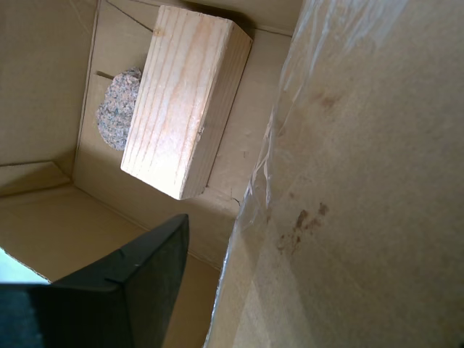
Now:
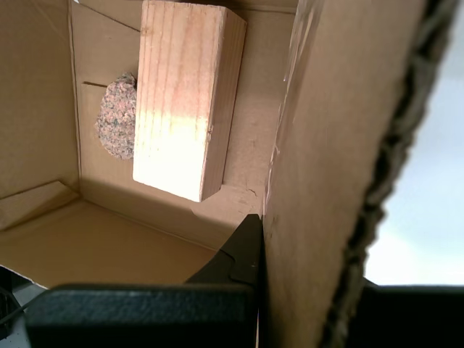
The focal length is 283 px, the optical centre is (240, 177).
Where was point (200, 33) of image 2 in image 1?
[206, 40]
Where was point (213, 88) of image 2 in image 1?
[209, 92]
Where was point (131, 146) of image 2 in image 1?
[126, 138]
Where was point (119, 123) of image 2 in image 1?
[119, 113]
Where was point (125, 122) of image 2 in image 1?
[124, 113]
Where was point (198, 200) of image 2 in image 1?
[178, 198]
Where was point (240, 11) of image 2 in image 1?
[247, 29]
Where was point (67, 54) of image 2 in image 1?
[86, 44]
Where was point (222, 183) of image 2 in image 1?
[207, 186]
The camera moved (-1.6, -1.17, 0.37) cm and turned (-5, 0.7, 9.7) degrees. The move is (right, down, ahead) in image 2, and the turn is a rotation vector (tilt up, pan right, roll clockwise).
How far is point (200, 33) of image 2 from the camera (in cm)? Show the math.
Match in image 1: (206, 40)
Lens distortion: small
Without the rotation = (206, 40) rotated by (5, -0.7, -9.7) degrees = (175, 16)
Parallax in x = 175 - 200 = -25 px
Pixels from centre = 175 - 240 = -65 px
Depth = (focal length * move right - pixels from centre * move ahead) / parallax = (283 * (-1.6) - (-65) * 0.37) / (-25) = (-452.8 - (-24.05)) / (-25) = -428.75 / (-25) = 17.1 cm
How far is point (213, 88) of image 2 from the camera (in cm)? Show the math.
Match in image 1: (209, 92)
Lens distortion: small
Without the rotation = (209, 92) rotated by (5, -0.7, -9.7) degrees = (188, 71)
Parallax in x = 188 - 213 = -25 px
Pixels from centre = 188 - 240 = -52 px
Depth = (focal length * move right - pixels from centre * move ahead) / parallax = (283 * (-1.6) - (-52) * 0.37) / (-25) = (-452.8 - (-19.24)) / (-25) = -433.56 / (-25) = 17.3 cm
